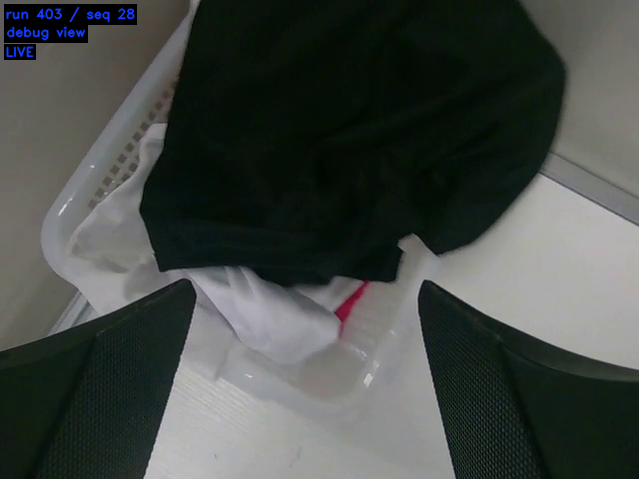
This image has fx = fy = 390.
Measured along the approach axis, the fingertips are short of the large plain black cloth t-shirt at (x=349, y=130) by 17 centimetres.
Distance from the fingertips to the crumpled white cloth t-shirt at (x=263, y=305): 12 centimetres.
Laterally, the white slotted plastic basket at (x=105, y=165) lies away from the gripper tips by 16 centimetres to the left.
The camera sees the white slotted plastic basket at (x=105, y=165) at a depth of 30 centimetres.
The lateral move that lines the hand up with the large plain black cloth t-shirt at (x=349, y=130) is 3 centimetres to the right.
